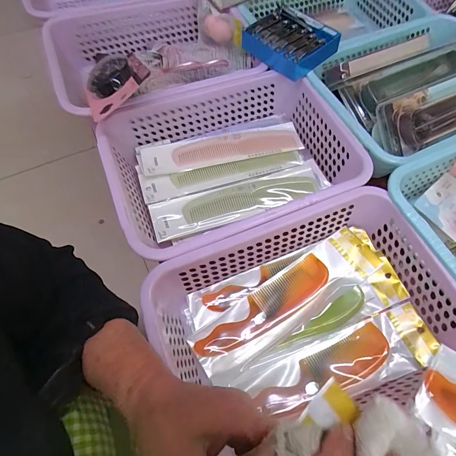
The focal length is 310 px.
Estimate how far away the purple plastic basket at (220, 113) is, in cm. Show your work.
Endpoints: (118, 220), (352, 132)
Actual size ~ 37.2 cm
Size in pixels = sqrt((352 - 118)**2 + (220 - 132)**2) = 250 px
Depth = focal length * actual size / size in pixels = 310 * 37.2 / 250 = 46.1 cm
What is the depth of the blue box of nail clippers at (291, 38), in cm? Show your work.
Endpoints: (255, 21), (325, 60)
Actual size ~ 13.2 cm
Size in pixels = sqrt((325 - 255)**2 + (60 - 21)**2) = 80 px
Depth = focal length * actual size / size in pixels = 310 * 13.2 / 80 = 51.1 cm
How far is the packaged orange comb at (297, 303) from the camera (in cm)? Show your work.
Endpoints: (193, 351), (379, 258)
Actual size ~ 26.9 cm
Size in pixels = sqrt((379 - 193)**2 + (351 - 258)**2) = 208 px
Depth = focal length * actual size / size in pixels = 310 * 26.9 / 208 = 40.1 cm
